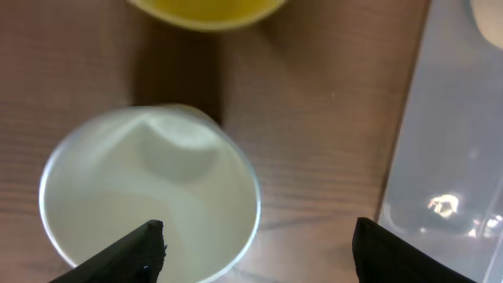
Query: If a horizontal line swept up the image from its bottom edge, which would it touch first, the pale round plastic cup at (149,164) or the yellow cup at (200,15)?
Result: the pale round plastic cup
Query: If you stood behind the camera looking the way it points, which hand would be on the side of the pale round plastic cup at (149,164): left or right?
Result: left
